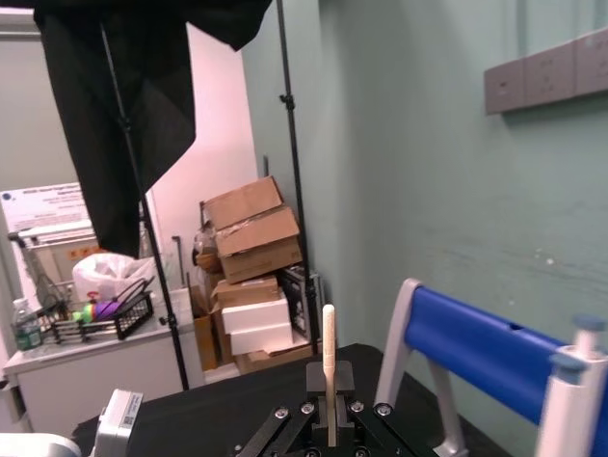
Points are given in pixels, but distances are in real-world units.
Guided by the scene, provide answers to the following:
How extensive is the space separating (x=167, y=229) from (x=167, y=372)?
59.64 inches

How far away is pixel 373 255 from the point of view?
135.1cm

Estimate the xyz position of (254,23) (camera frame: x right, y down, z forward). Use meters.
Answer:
(-0.141, -0.588, 1.094)

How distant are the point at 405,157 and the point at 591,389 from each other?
899 mm

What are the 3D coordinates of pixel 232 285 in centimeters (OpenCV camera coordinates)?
(-35.0, 28.2, 186.5)

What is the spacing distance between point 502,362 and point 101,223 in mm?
1038

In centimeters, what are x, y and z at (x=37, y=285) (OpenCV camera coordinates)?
(-107.8, 23.2, 152.1)

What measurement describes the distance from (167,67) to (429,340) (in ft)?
3.655

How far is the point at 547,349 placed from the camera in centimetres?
29.5

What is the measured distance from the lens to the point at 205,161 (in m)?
2.608

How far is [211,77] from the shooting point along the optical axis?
2.534 metres

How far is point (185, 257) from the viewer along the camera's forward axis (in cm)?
266.0

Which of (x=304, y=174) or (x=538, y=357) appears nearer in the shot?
(x=538, y=357)

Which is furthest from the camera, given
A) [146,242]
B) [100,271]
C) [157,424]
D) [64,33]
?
[146,242]

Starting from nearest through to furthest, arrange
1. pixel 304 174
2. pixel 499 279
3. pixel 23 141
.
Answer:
pixel 499 279 → pixel 304 174 → pixel 23 141

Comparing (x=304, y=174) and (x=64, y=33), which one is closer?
(x=64, y=33)

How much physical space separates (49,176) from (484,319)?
279.3cm

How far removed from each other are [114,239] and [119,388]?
495 millimetres

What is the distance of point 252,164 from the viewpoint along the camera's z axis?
2698 millimetres

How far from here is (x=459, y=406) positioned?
1031mm

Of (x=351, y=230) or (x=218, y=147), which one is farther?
(x=218, y=147)

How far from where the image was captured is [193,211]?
2.639 metres

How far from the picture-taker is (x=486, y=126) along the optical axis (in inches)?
31.53
